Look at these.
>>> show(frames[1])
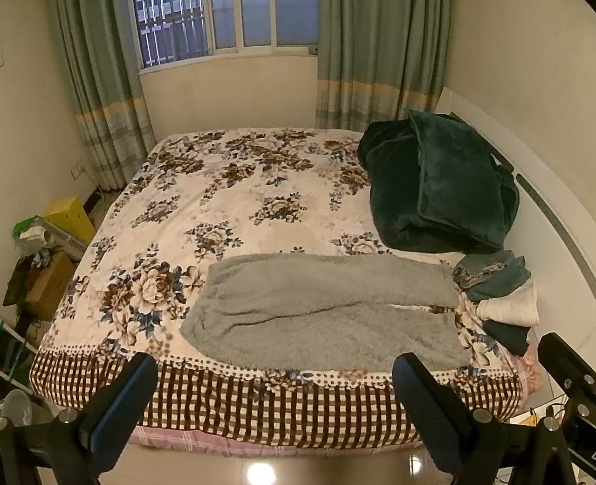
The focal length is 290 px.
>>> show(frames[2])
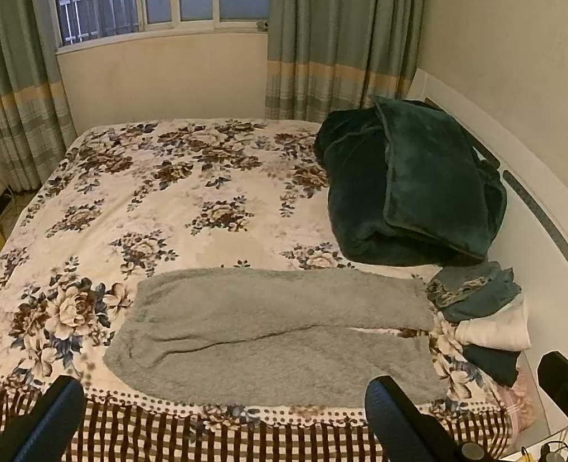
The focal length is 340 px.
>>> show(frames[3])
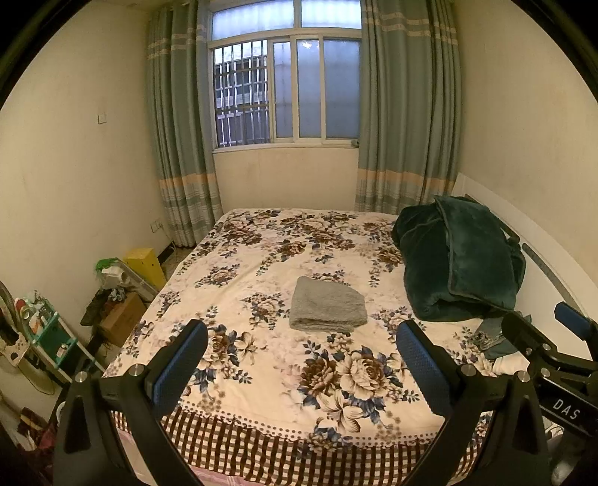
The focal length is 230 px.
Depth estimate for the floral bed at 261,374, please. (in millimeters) 702
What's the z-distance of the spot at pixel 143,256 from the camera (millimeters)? 1555
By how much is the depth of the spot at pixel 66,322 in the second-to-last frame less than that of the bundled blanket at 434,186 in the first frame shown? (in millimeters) 147
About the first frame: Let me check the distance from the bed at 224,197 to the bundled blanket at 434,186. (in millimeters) 884
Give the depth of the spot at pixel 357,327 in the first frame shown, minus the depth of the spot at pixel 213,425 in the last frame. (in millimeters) 293
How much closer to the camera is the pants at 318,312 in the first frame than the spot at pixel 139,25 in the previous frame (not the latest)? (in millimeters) 900
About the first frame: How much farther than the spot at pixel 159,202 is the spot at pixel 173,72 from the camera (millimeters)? 442
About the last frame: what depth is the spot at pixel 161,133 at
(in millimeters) 1614
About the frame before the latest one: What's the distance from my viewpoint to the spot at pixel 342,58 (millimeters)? 1838
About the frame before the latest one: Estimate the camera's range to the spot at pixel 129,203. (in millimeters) 1209
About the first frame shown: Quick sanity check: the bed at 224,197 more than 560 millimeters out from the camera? yes
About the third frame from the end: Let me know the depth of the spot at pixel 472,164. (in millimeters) 965
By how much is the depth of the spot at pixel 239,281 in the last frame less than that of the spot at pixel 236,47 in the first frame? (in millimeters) 581
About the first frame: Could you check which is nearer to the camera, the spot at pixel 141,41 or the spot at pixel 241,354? spot at pixel 241,354
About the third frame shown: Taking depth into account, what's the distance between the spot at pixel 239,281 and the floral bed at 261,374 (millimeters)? 525
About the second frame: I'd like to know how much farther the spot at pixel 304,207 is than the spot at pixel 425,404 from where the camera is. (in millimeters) 545
